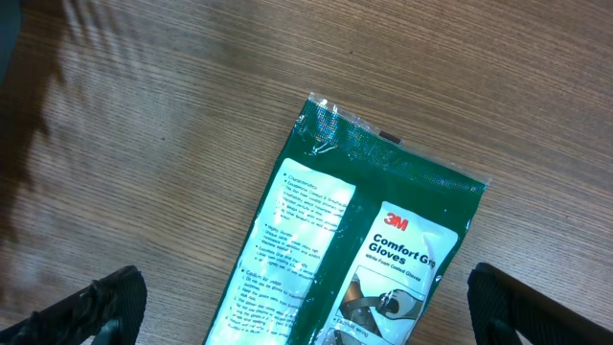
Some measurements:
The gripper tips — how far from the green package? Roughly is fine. 12 cm
